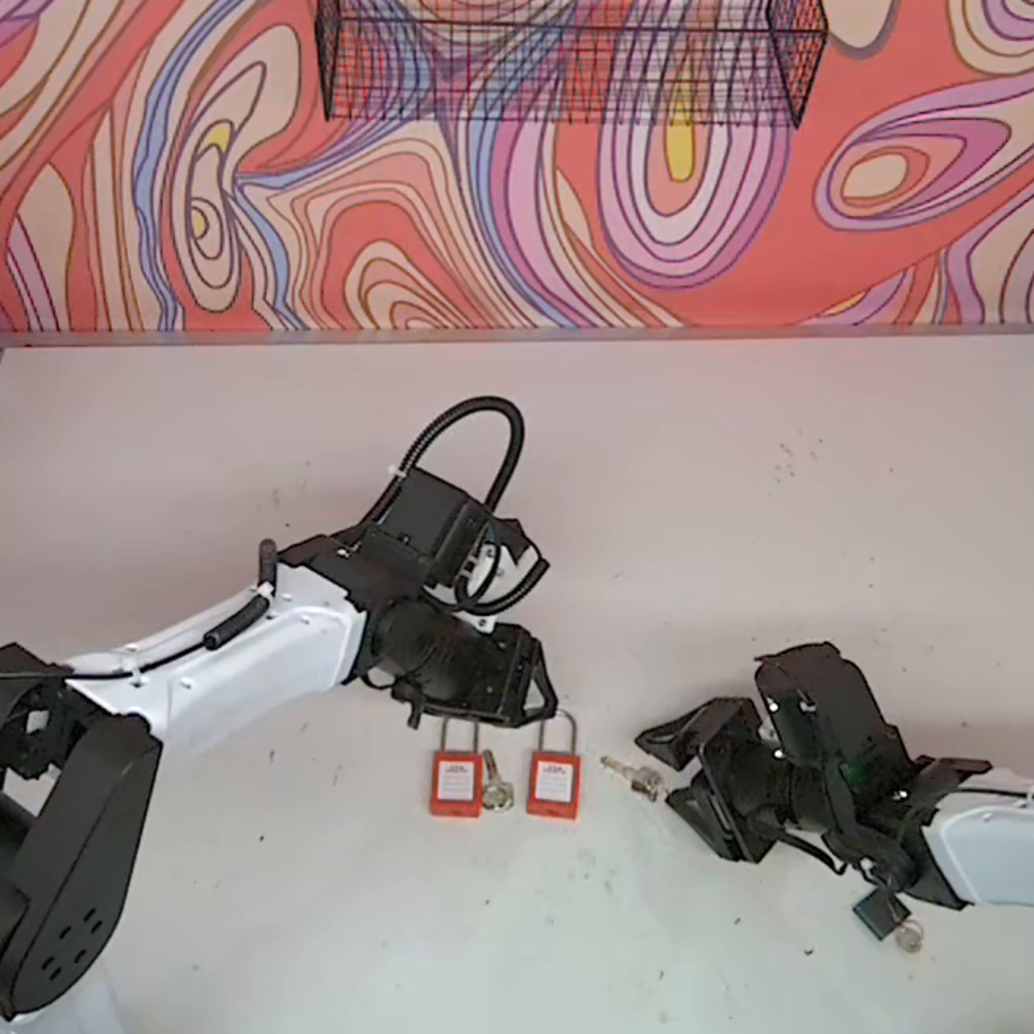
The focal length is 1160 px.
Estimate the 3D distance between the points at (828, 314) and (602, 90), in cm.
38.6
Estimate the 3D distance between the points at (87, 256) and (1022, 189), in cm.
95.6
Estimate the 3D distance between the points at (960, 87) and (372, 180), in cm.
55.9
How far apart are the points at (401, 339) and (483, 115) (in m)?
0.285
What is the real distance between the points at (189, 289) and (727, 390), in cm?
57.9
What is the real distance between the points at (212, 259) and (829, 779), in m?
0.803
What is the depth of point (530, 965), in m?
0.835
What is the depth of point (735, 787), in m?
0.801
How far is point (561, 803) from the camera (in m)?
0.891
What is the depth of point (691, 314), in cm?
127.3
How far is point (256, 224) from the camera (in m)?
1.176
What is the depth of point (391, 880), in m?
0.874
